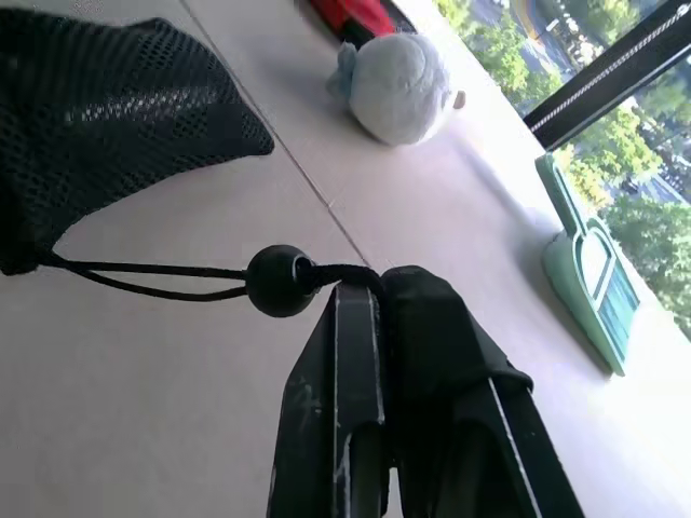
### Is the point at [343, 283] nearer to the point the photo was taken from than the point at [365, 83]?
Yes.

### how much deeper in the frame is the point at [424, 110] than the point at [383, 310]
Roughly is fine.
~21 centimetres.

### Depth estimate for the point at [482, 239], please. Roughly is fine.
~35 centimetres.

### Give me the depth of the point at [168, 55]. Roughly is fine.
~18 centimetres.

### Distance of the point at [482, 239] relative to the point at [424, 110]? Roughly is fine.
~12 centimetres.

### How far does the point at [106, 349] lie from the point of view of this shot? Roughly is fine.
~14 centimetres.

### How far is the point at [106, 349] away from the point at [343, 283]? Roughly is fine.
~10 centimetres.

